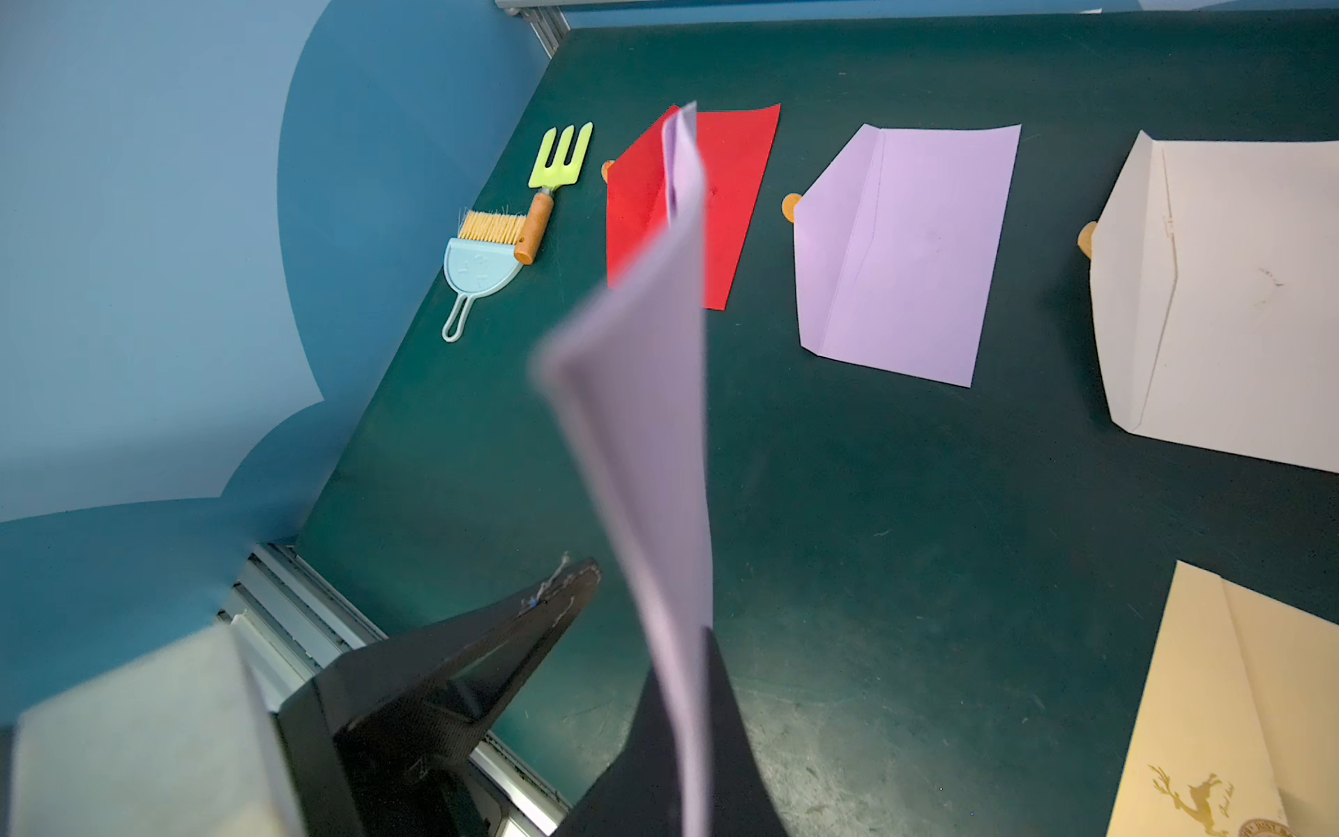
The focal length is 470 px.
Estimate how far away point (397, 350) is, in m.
0.598
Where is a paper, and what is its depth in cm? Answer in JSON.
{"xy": [899, 219], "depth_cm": 40.8}
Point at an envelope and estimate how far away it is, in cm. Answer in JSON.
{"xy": [1215, 242], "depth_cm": 32.8}
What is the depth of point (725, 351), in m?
0.425
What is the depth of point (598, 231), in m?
0.524
